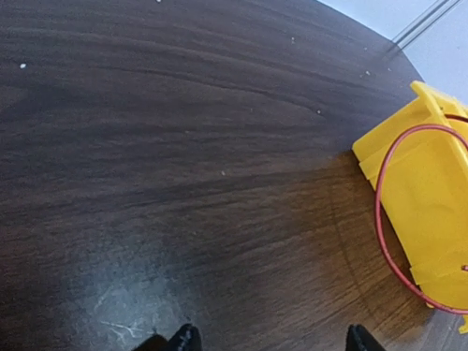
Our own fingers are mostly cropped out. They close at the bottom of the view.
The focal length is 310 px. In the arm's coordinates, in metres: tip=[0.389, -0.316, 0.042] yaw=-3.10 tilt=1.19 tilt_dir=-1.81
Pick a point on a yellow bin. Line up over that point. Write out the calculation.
Yellow bin: pixel (446, 215)
Spot straight below the gripper: (227, 349)
Gap right in the picture ≈ 0.134 m
Gap up in the picture ≈ 0.086 m
Picture right, in the arm's axes = (cos(yaw), sin(yaw)) = (cos(-3.10), sin(-3.10)) = (-0.999, -0.042)
Picture up, in the arm's axes = (-sin(yaw), cos(yaw)) = (0.042, -0.999)
Move = gap right * picture right + gap up * picture up = 0.134 * (-0.999, -0.042) + 0.086 * (0.042, -0.999) = (-0.130, -0.092) m
New position = tip + move = (0.389, -0.316) + (-0.130, -0.092) = (0.259, -0.408) m
Length of the move = sqrt((-0.130)^2 + (-0.092)^2) = 0.159 m
Lined up before moving (within 0.02 m)? 0.159 >= 0.02, so no
